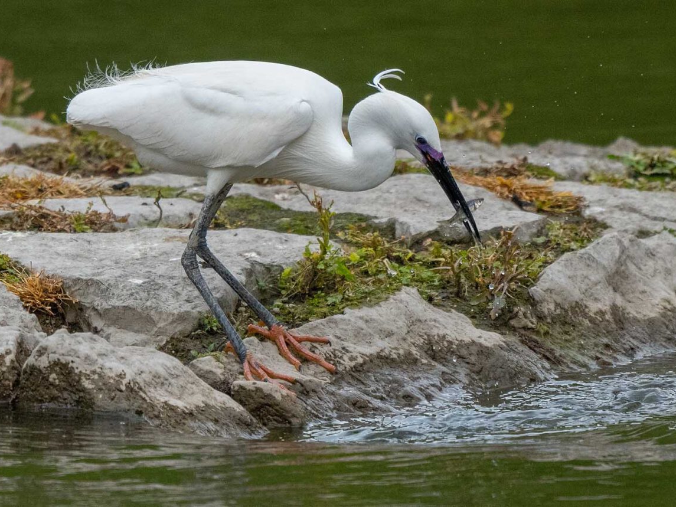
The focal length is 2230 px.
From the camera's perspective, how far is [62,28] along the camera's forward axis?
25.4m

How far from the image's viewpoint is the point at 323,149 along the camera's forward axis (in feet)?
34.4

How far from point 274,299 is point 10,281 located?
1.49 meters

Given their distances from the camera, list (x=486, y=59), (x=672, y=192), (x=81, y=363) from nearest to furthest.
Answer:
(x=81, y=363) → (x=672, y=192) → (x=486, y=59)

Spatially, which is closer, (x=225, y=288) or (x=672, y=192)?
(x=225, y=288)

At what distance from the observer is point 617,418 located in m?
8.68

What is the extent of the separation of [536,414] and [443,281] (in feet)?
8.28

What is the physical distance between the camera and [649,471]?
7004 mm

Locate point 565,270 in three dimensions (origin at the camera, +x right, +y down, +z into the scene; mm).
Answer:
(1162, 87, 11347)

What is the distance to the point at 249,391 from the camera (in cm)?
864

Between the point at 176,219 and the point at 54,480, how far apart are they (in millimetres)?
5947

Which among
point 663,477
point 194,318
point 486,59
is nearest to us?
point 663,477

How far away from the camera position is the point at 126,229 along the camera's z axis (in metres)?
12.3

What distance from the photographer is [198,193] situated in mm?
14058

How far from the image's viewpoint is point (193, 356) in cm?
965

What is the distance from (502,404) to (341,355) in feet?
2.56

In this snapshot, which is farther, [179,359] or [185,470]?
[179,359]

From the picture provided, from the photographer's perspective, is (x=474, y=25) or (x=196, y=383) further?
(x=474, y=25)

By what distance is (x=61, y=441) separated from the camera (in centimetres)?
775

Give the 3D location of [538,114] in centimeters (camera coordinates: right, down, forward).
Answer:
(195, -135, 2162)

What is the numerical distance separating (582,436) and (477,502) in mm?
1756

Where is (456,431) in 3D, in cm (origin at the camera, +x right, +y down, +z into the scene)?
(45, 67, 840)

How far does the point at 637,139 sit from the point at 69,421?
13.8m
